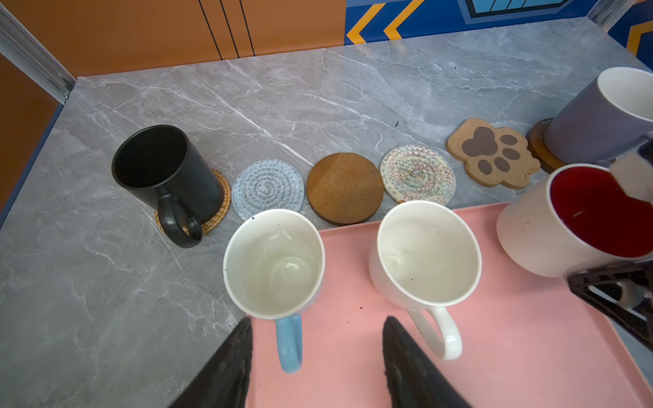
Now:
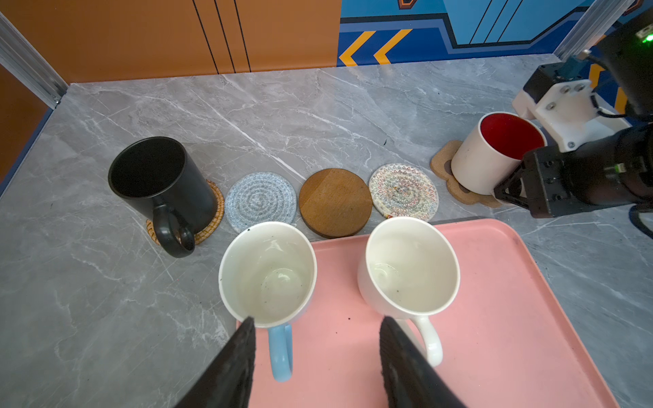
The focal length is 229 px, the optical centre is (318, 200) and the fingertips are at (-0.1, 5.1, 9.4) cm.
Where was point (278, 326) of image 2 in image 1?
[286, 317]
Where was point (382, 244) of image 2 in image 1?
[394, 231]
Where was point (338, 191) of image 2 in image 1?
[348, 176]
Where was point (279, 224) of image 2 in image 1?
[285, 211]
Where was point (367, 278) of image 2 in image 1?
[379, 267]
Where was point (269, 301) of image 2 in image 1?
[278, 291]
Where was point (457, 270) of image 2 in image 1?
[479, 256]
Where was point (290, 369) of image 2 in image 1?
[299, 360]
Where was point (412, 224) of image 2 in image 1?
[428, 208]
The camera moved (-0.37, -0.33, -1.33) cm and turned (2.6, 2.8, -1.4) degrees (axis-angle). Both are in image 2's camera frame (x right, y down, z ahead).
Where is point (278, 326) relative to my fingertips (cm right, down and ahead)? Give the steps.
Match in image 1: (286, 317)
Lens distortion: small
Without the rotation = (286, 317) rotated by (-2.6, -2.8, 1.4) degrees = (270, 331)
Shift in x = 270 − 278 = -8 px, too small to triangulate
Depth ≈ 18.1 cm
Right of the camera ≈ -3.2 cm
Down from the camera ≈ 9.4 cm
From the fingertips = (right, down, depth) − fingertips = (-3.2, 9.4, 18.1) − (-0.1, 5.1, 9.4) = (-3.1, 4.3, 8.7) cm
Would closing now pinch that exact spot? no
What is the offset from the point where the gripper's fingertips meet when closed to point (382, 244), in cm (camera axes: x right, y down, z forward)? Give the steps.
Match in image 1: (394, 231)
Lens distortion: small
Without the rotation = (394, 231) rotated by (-2.6, -2.8, 1.4) degrees = (381, 243)
Shift in x = 381 − 382 = -1 px, too small to triangulate
Depth ≈ 24.7 cm
Right of the camera ≈ 6.9 cm
Down from the camera ≈ 4.5 cm
From the fingertips = (right, down, depth) − fingertips = (6.9, 4.5, 24.7) − (-0.1, 5.1, 9.4) = (7.0, -0.6, 15.3) cm
Would closing now pinch that exact spot? no
